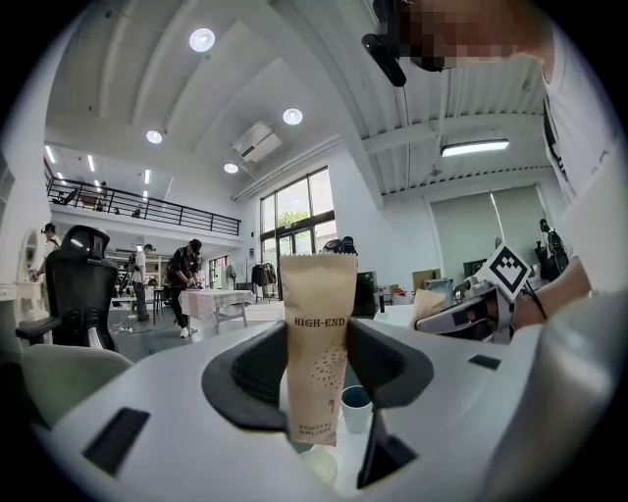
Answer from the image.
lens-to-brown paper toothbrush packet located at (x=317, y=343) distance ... 0.3 ft.
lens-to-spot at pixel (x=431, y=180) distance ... 8.6 ft.
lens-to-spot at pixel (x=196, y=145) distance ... 13.3 ft.
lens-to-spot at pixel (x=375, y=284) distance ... 9.1 ft.
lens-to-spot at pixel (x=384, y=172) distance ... 8.0 ft.
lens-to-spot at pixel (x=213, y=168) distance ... 17.3 ft.
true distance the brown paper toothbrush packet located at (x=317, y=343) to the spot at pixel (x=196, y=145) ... 23.8 ft.
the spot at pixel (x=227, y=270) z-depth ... 17.0 ft.
